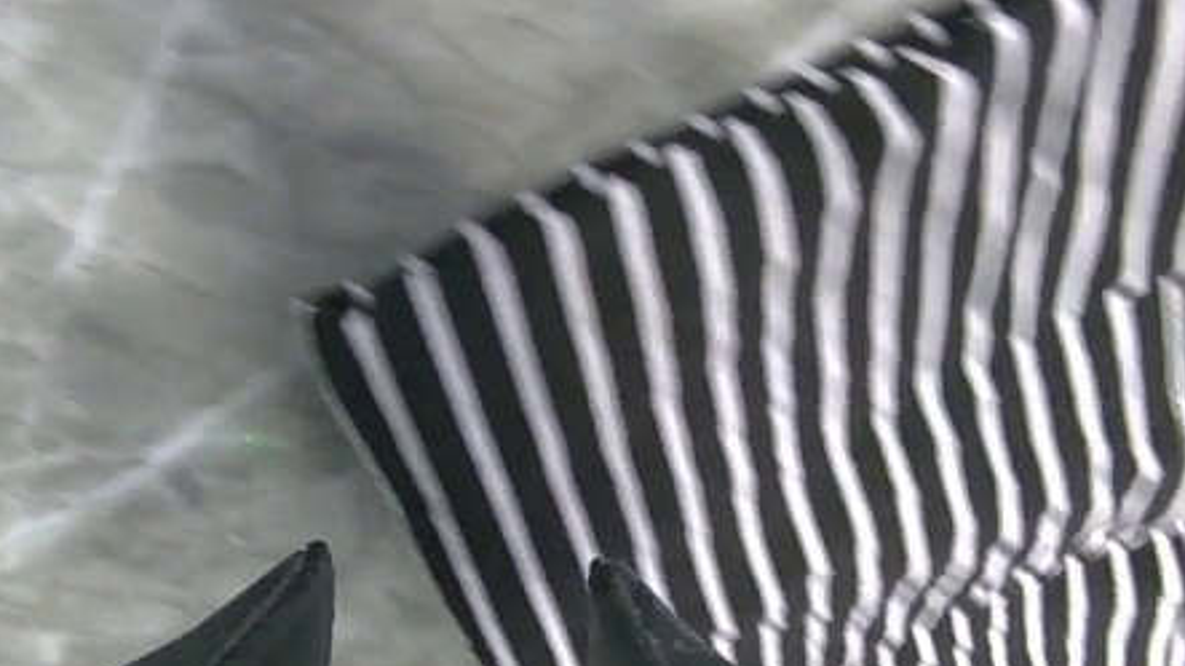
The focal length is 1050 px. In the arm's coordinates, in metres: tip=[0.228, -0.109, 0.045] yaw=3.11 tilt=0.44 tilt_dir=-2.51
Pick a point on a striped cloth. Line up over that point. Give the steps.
Striped cloth: at (926, 354)
Where the gripper would land: (394, 445)
Gap right in the image ≈ 0.100 m
Gap up in the image ≈ 0.003 m
Image right, in the arm's axes = (cos(yaw), sin(yaw)) = (cos(3.11), sin(3.11)) = (-1.000, 0.032)
Image up, in the arm's axes = (-sin(yaw), cos(yaw)) = (-0.032, -1.000)
Move = gap right × image right + gap up × image up = 0.100 × (-1.000, 0.032) + 0.003 × (-0.032, -1.000) = (-0.100, 0.000) m
New position = tip + move = (0.228, -0.109) + (-0.100, 0.000) = (0.128, -0.109) m
Distance to move = √((-0.100)² + 0.000²) = 0.100 m
Lined up already (within 0.02 m)? 0.100 ≥ 0.02, so no
